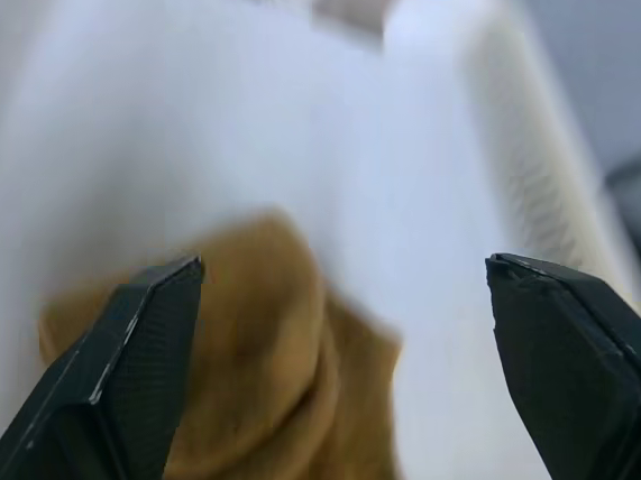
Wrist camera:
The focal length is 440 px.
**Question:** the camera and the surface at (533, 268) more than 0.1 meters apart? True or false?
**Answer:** False.

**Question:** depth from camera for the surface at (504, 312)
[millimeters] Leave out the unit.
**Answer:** 95

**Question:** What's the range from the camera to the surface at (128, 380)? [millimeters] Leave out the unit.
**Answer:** 64

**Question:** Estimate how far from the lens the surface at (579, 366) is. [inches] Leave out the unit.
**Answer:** 2.7

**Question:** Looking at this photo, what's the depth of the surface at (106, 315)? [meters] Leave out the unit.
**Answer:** 0.067

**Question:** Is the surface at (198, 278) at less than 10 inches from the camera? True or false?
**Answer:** True.

